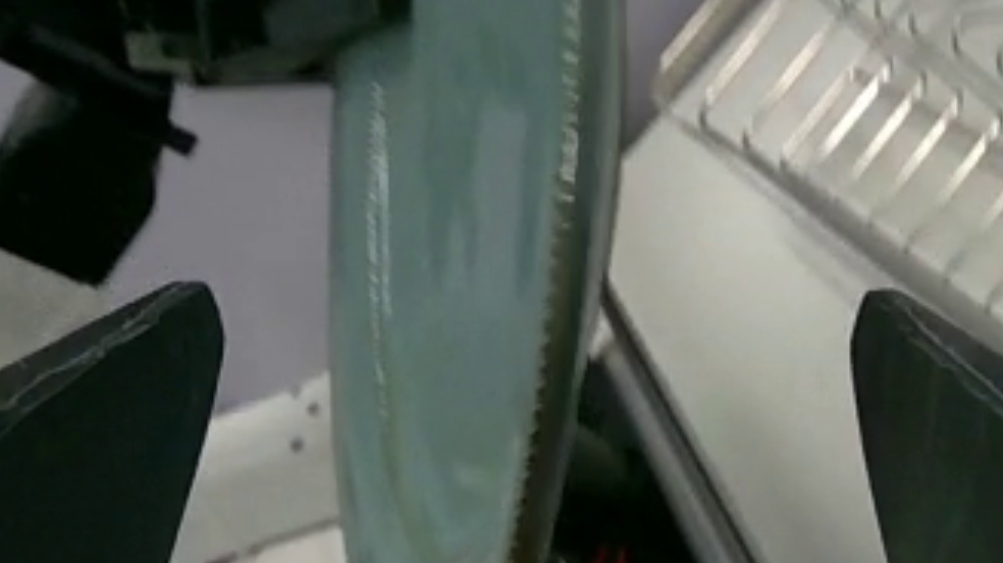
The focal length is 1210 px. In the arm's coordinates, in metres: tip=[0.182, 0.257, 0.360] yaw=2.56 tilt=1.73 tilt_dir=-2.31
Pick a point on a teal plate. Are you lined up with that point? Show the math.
Teal plate: at (432, 185)
Going straight down, the gripper lands: below the image
Offset right in the image ≈ -0.053 m
Offset up in the image ≈ 0.090 m
Image right, in the arm's axes = (cos(yaw), sin(yaw)) = (cos(2.56), sin(2.56)) = (-0.836, 0.549)
Image up, in the arm's axes = (-sin(yaw), cos(yaw)) = (-0.549, -0.836)
Move = offset right × image right + offset up × image up = -0.053 × (-0.836, 0.549) + 0.090 × (-0.549, -0.836) = (-0.005, -0.104) m
Goal = tip + move = (0.182, 0.257) + (-0.005, -0.104) = (0.177, 0.153) m
Distance to move = √((-0.005)² + (-0.104)²) = 0.104 m
Lined up (within 0.02 m)? 0.104 ≥ 0.02, so no
